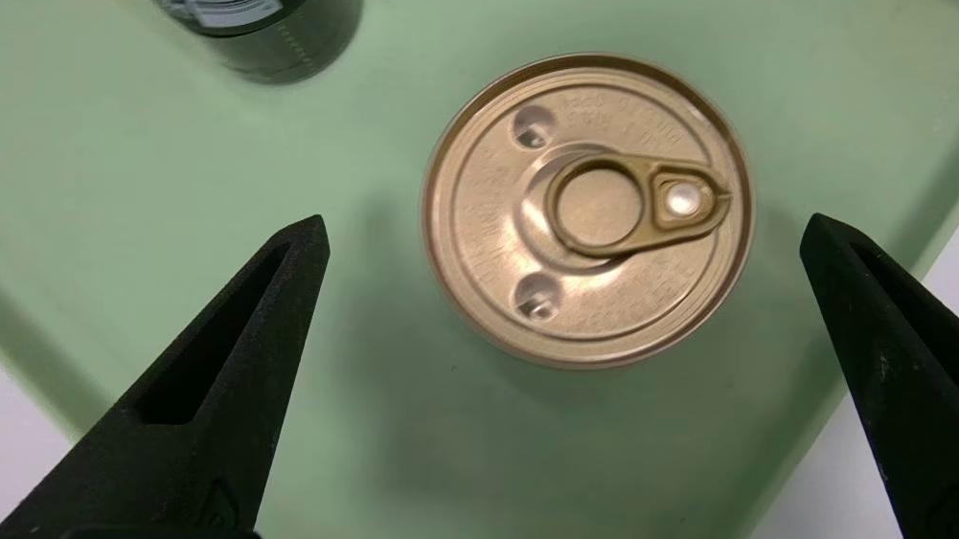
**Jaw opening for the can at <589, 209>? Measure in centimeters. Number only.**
6.6

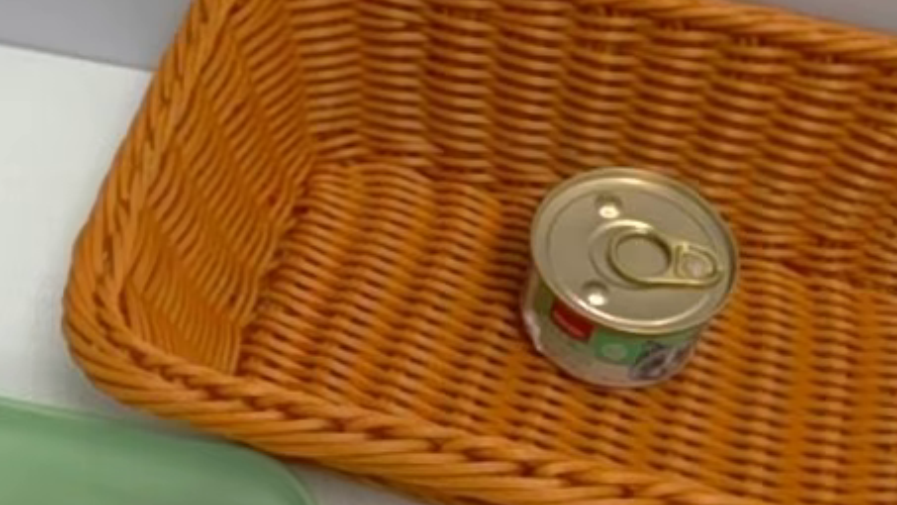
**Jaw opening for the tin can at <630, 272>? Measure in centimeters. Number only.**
6.5

